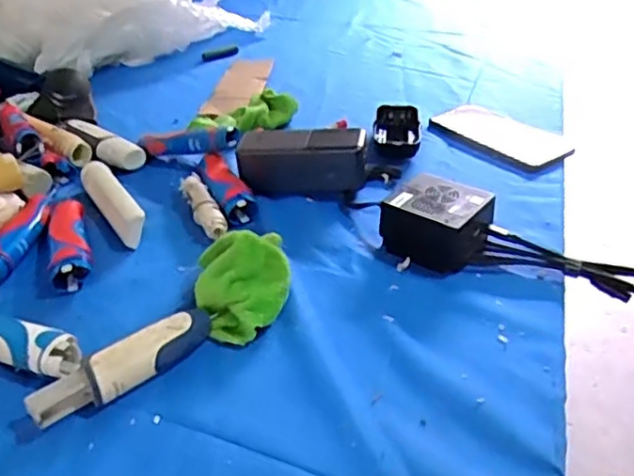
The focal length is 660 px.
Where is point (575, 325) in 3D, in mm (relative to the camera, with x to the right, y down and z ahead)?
(552, 186, 1408)

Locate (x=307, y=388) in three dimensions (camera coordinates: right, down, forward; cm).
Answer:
(-0.7, 10.3, 45.1)

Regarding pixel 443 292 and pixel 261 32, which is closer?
pixel 443 292

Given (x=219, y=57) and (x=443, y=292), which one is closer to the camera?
(x=443, y=292)

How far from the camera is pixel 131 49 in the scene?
97.2 cm

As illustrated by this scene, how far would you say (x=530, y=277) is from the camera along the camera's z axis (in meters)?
0.55

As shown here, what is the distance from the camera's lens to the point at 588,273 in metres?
0.53

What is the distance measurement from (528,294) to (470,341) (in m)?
0.08

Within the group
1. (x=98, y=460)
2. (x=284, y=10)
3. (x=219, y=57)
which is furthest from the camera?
(x=284, y=10)

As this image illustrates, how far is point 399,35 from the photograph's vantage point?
3.625 ft

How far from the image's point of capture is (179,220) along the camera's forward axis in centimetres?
63.6

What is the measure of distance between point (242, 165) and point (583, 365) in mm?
959

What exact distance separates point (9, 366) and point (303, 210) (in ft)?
0.96

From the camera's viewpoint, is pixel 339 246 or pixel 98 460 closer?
pixel 98 460

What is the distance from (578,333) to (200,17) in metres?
0.99

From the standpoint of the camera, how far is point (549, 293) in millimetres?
531

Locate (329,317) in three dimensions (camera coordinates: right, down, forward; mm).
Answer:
(10, 61, 505)

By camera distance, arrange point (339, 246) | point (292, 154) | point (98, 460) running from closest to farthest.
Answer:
point (98, 460), point (339, 246), point (292, 154)

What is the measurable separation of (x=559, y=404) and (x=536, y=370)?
0.03 meters

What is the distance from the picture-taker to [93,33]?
0.92m

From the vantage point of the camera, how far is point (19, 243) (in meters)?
0.58

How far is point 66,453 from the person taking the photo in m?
0.41

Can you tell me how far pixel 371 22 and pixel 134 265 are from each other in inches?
29.79
